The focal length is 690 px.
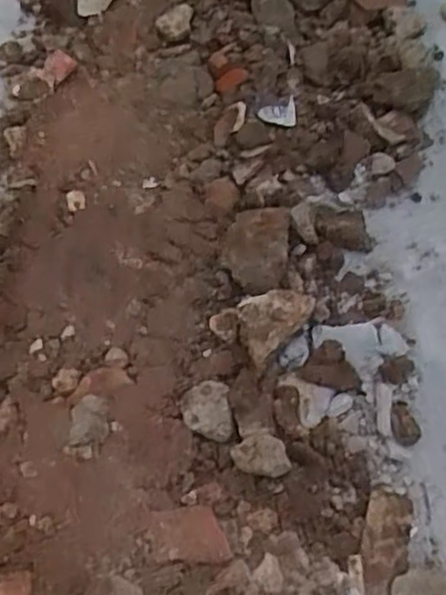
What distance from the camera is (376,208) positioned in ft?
3.962

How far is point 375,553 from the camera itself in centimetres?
101.0

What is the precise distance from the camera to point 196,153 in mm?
1253

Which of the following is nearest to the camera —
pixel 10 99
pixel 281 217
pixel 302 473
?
pixel 302 473

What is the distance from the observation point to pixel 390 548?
1012mm

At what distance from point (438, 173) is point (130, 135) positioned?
0.565 meters

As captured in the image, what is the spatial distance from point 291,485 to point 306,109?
0.676 m

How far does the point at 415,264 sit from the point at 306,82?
41.4 centimetres

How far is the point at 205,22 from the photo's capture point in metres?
1.359

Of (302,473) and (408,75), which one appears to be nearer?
(302,473)

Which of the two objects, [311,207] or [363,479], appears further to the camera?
[311,207]

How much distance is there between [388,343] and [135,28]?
2.596 ft

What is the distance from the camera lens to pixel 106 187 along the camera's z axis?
1225mm

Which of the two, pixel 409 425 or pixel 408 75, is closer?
pixel 409 425

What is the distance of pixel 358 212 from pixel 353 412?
1.159 ft

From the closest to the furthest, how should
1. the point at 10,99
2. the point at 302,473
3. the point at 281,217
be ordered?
the point at 302,473
the point at 281,217
the point at 10,99

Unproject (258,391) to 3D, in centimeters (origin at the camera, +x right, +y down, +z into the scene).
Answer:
(5.5, 14.3, 107.8)

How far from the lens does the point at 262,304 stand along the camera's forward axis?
1.108 meters

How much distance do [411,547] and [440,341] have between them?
12.30 inches

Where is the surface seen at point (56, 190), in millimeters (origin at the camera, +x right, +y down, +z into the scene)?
(-292, -188, 1218)

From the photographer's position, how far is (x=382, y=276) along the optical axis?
1158 millimetres

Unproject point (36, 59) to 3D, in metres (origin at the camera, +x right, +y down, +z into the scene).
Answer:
(-0.361, -0.461, 1.335)

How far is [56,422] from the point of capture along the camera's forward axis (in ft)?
3.572
